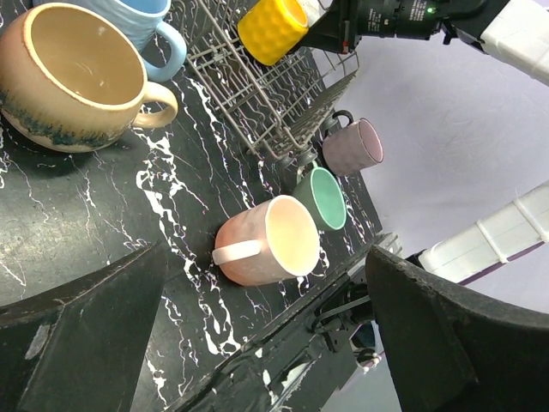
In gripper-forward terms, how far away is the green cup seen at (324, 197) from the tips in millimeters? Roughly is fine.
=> Around 271 millimetres
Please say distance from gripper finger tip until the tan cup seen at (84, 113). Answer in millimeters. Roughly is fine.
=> Around 171 millimetres
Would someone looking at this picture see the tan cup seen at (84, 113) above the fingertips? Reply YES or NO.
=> YES
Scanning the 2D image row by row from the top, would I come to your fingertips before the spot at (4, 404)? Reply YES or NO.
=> YES
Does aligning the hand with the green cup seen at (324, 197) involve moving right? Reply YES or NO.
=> YES
